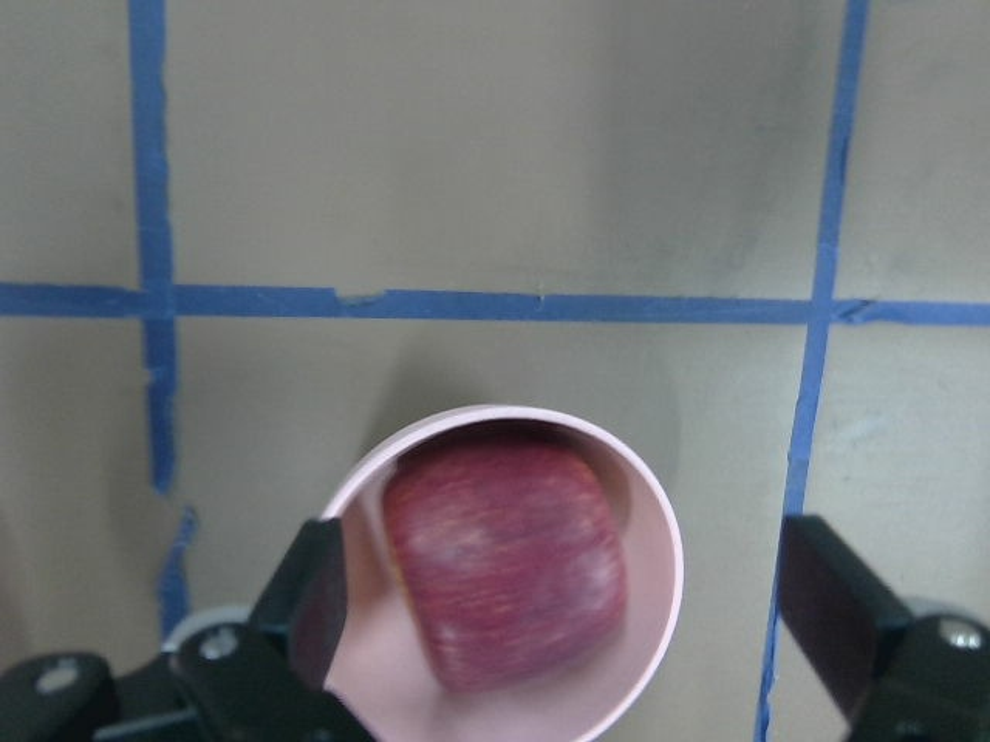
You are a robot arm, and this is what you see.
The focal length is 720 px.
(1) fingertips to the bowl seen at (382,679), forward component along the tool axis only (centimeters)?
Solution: 8.2
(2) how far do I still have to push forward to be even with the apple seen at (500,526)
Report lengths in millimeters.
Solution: 43
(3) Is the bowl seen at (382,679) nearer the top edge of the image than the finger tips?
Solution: no
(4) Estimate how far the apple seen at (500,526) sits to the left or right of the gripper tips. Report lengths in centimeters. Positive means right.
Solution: -1.4
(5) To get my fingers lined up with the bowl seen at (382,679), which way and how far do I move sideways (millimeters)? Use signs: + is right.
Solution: -58
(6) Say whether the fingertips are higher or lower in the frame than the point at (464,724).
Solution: higher
